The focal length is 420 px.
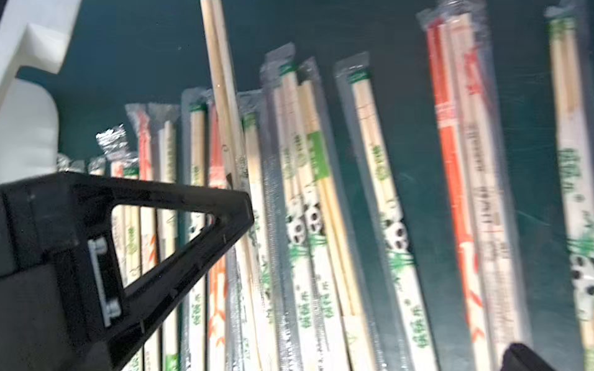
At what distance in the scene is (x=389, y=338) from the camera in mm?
238

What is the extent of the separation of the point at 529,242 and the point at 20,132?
0.372 meters

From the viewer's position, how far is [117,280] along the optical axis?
14.7 centimetres

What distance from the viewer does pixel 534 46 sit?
0.205 meters

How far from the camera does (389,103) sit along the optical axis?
239mm

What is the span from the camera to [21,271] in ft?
0.399

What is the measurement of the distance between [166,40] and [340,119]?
16.0 centimetres

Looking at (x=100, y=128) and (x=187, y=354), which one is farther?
(x=100, y=128)

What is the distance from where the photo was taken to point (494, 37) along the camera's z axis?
21.4cm

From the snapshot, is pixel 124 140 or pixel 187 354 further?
pixel 124 140

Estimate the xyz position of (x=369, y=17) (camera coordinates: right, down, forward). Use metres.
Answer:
(0.043, -0.095, 0.244)

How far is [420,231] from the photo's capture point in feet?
0.759

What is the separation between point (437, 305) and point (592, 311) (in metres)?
0.067

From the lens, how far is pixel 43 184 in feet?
0.437

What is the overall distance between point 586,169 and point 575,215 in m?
0.020

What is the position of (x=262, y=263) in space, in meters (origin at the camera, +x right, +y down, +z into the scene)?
(-0.022, 0.045, 0.273)

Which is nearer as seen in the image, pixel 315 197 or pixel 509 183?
pixel 509 183

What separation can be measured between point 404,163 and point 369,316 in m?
0.082

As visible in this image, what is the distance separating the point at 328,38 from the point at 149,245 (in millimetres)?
192

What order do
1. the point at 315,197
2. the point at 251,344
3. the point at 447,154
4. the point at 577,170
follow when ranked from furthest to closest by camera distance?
the point at 251,344
the point at 315,197
the point at 447,154
the point at 577,170

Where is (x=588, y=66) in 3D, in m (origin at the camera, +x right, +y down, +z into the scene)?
(0.138, -0.053, 0.195)

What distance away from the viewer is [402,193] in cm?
23.5

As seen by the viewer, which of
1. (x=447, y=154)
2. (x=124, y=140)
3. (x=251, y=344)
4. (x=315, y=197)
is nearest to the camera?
(x=447, y=154)
